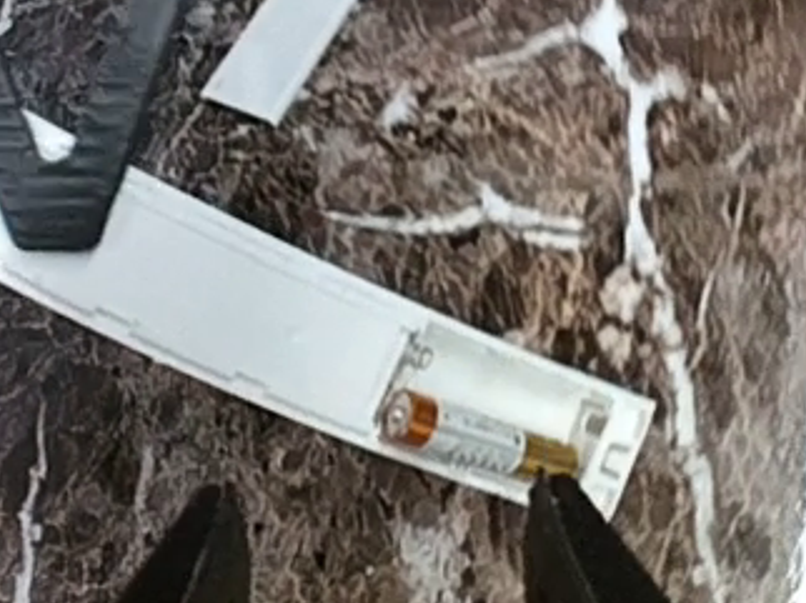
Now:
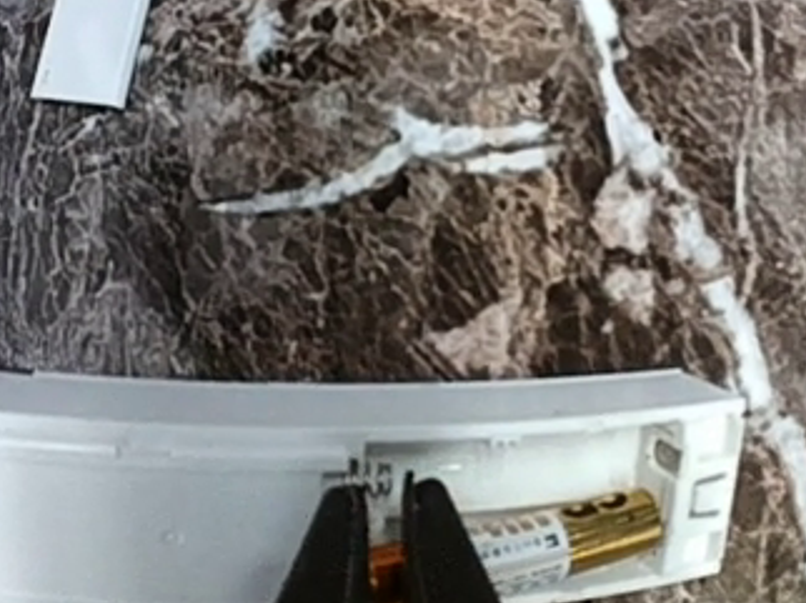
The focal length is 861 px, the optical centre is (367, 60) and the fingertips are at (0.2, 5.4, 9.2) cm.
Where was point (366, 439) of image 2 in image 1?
[431, 319]
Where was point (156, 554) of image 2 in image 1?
[277, 342]
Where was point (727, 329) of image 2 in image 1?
[673, 386]
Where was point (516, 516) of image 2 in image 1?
[497, 420]
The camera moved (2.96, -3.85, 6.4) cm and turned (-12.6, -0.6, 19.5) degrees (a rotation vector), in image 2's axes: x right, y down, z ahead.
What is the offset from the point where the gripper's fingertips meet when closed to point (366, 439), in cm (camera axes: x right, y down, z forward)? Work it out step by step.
In image 1: (431, 319)
Lens distortion: large, but it mostly cancels out here
With the camera's turn undone = (431, 319) rotated by (12.6, 0.6, -19.5) degrees = (486, 90)
Shift in y = 90 - 439 = -349 px
Pixels from centre = 90 - 60 = 30 px
Depth = (focal length * move down - pixels from centre * move ahead) / shift = (861 * (-3.85) - 30 * 6.4) / (-349) = (-3314.85 - 192) / (-349) = -3506.85 / (-349) = 10.0 cm
Right of the camera ≈ 0.0 cm
Down from the camera ≈ 4.7 cm
Offset = (right, down, depth) - fingertips = (0.0, 4.7, 10.0) - (0.2, 5.4, 9.2) = (-0.2, -0.7, 0.8) cm
Is that point where the fingertips would close? maybe
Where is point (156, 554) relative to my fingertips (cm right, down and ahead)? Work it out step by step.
In image 1: (277, 342)
Lens distortion: too large to triangulate
Depth ≈ 8.9 cm
Right of the camera ≈ -2.5 cm
Down from the camera ≈ 5.9 cm
Offset = (right, down, depth) - fingertips = (-2.5, 5.9, 8.9) - (0.2, 5.4, 9.2) = (-2.7, 0.5, -0.3) cm
Is that point where the fingertips would close? maybe
